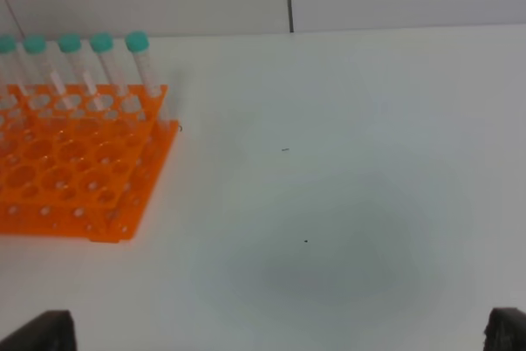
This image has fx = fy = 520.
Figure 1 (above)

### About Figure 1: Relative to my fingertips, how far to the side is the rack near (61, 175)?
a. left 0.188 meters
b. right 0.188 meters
a. left 0.188 meters

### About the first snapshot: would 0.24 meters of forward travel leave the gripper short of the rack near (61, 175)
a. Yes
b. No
a. Yes

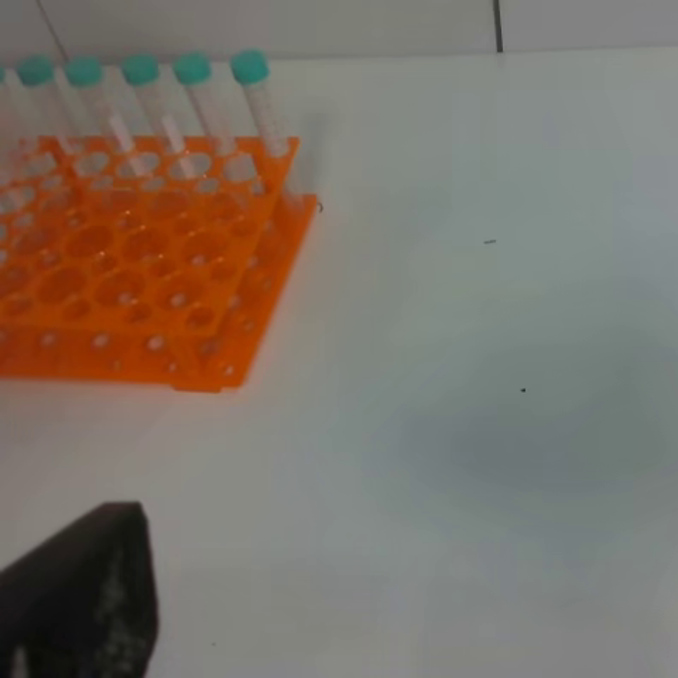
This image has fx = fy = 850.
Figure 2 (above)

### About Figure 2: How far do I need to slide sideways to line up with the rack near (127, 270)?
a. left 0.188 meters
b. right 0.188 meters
a. left 0.188 meters

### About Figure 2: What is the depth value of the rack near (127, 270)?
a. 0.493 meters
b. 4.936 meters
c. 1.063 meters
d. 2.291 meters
a. 0.493 meters

